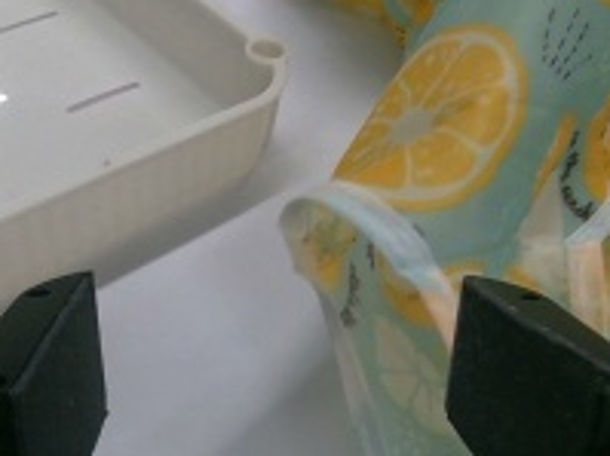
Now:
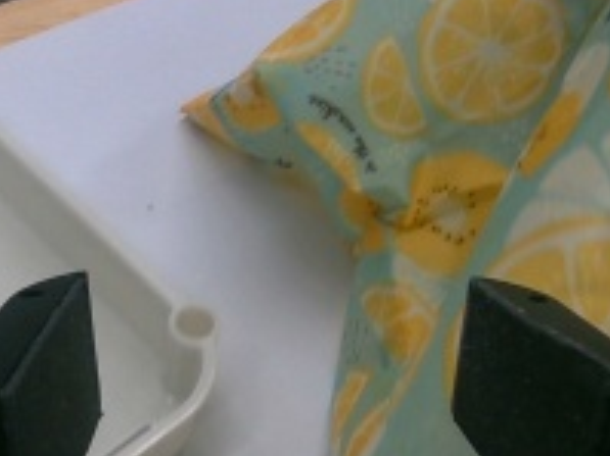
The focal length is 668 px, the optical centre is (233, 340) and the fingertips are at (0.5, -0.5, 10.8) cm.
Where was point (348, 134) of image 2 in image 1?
out of view
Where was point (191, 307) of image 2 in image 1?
[264, 40]
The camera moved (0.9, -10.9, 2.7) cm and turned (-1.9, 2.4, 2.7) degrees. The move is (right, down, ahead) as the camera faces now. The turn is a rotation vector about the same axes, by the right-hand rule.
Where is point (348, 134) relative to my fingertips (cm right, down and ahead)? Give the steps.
In image 1: out of view, so can't triangulate
Estimated depth ≈ 22.9 cm
Right of the camera = (x − centre x) × depth / focal length = (348 − 233) × 22.9 / 668 = 3.9 cm
Down from the camera = (y − centre y) × depth / focal length = (134 − 340) × 22.9 / 668 = -7.1 cm
Offset = (right, down, depth) − fingertips = (3.9, -7.1, 22.9) − (0.5, -0.5, 10.8) = (3.4, -6.6, 12.1) cm
Would closing now pinch that exact spot? no
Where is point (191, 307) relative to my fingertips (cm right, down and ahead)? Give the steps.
In image 1: (264, 40)
Lens distortion: small
With the camera's turn undone = (264, 40) rotated by (1.9, -2.4, -2.7) degrees = (221, 13)
Shift in y = 13 − 307 = -294 px
Pixels from centre = 13 − 340 = -327 px
Depth = (focal length × move down − pixels from centre × move ahead) / shift = (668 × (-10.9) − (-327) × 2.7) / (-294) = (-7281.2 − (-882.9)) / (-294) = -6398.3 / (-294) = 21.8 cm
Right of the camera = (x − centre x) × depth / focal length = (191 − 233) × 21.8 / 668 = -1.4 cm
Down from the camera = (y − centre y) × depth / focal length = (307 − 340) × 21.8 / 668 = -1.1 cm
Offset = (right, down, depth) − fingertips = (-1.4, -1.1, 21.8) − (0.5, -0.5, 10.8) = (-1.9, -0.6, 11.0) cm
Would closing now pinch that exact spot? no
